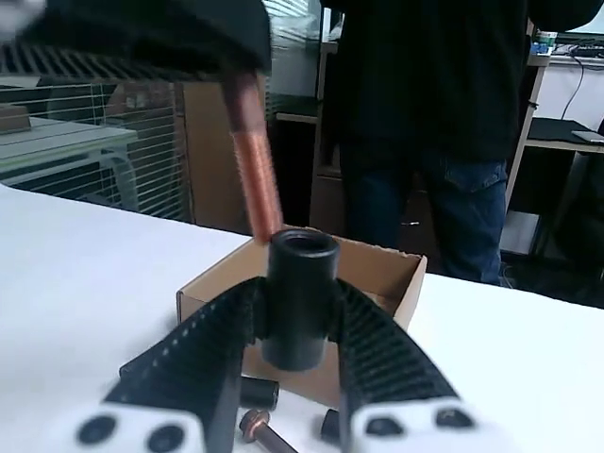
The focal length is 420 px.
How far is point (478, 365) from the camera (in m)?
0.367
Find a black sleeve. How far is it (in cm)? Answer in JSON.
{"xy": [302, 283], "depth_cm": 12.1}
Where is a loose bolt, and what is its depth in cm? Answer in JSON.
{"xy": [256, 427], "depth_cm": 27.2}
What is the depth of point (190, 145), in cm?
131.2
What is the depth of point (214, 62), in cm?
12.0
